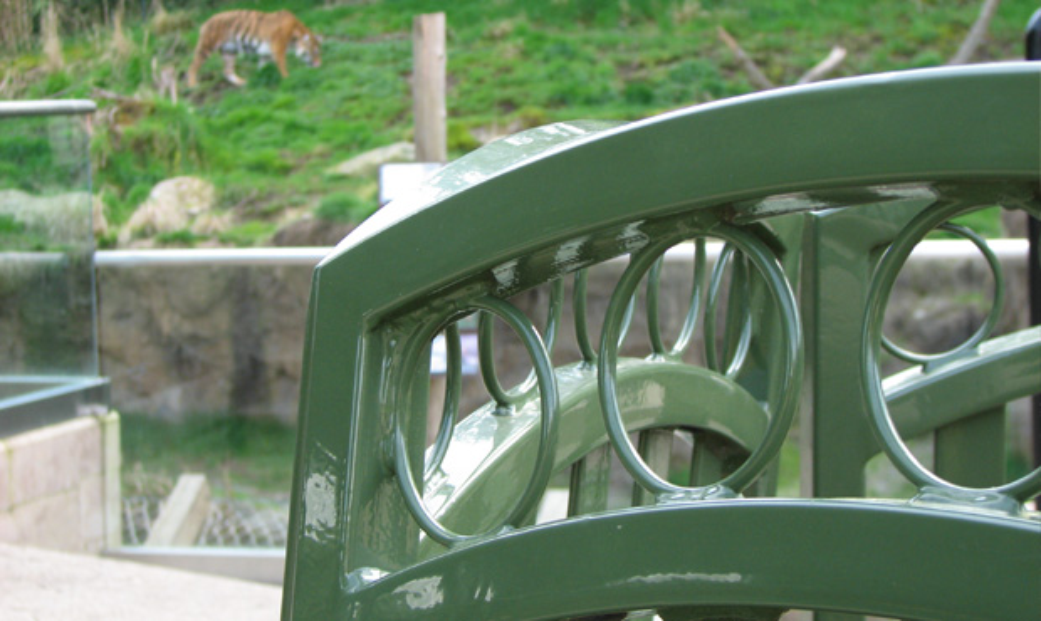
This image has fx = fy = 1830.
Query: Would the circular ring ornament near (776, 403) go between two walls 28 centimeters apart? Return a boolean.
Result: true
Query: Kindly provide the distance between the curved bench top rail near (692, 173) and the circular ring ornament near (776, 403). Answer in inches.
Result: 4.0 inches
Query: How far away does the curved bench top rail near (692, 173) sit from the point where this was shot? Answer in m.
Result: 0.749 meters
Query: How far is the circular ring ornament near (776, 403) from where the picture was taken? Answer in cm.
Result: 75.7 centimeters
